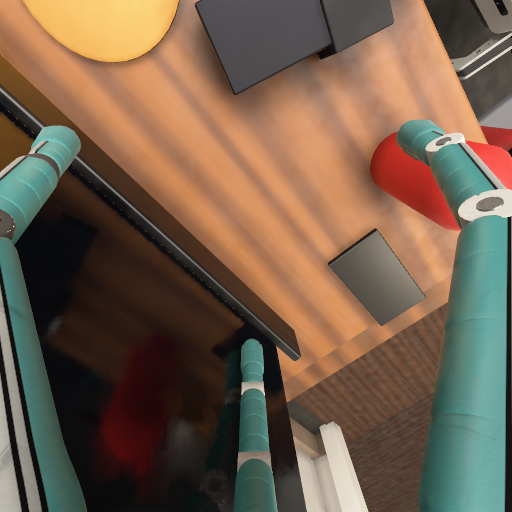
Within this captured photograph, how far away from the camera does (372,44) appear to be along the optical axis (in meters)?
0.303

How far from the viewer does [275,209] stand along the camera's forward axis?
0.372 meters

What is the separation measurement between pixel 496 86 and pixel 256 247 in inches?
50.56

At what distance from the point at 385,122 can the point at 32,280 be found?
1.140 feet

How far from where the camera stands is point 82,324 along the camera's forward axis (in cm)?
12.9

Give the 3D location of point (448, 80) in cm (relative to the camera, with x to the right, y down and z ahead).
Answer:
(19.8, -18.1, 32.2)

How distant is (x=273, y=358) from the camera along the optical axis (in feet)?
0.845

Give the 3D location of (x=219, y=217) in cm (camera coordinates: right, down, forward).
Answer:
(-4.3, -4.6, 37.1)

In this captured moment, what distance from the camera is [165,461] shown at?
0.120 metres

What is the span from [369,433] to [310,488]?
541 millimetres

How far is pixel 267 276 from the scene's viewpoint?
0.413 meters

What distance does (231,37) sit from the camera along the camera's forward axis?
25.1cm

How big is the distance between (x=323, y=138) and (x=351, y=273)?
0.175 metres

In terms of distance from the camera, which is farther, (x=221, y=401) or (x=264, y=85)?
(x=264, y=85)

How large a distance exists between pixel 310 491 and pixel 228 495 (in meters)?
1.948

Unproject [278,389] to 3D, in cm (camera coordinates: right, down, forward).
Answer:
(1.7, 9.8, 23.0)

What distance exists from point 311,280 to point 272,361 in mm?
187

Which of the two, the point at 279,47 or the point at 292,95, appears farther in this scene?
the point at 292,95

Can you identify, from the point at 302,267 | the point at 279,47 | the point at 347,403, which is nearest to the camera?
the point at 279,47

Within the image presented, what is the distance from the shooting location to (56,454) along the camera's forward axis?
0.047m

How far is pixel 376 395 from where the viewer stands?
5.997 ft

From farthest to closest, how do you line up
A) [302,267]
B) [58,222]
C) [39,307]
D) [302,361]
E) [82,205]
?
[302,361] → [302,267] → [82,205] → [58,222] → [39,307]
